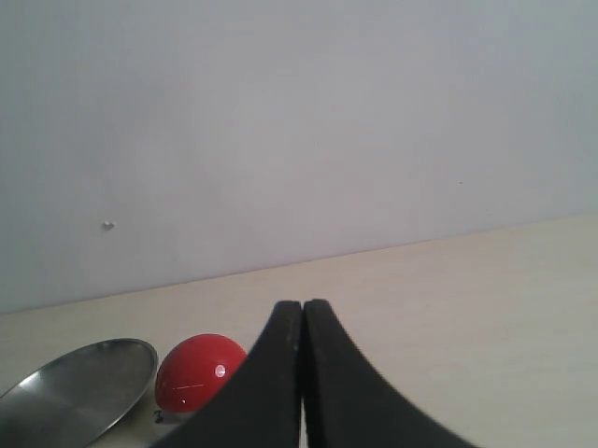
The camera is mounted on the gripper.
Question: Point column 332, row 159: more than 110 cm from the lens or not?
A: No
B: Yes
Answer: A

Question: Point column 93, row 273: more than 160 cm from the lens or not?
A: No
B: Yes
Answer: A

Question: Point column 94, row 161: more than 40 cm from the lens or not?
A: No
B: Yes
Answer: B

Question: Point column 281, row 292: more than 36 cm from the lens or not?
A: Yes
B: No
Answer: A

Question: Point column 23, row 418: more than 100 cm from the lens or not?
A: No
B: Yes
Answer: A

